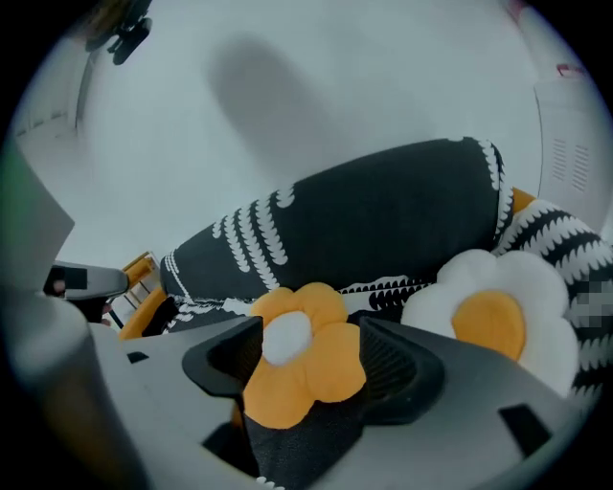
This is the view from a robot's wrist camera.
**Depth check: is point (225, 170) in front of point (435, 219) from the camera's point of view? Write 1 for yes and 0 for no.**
0

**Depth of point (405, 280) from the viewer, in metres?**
0.299

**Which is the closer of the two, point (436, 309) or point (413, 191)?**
point (436, 309)

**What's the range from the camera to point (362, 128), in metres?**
0.248

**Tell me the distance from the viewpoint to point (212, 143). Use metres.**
0.310

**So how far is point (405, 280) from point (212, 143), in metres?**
0.620

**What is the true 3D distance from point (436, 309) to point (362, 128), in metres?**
0.369

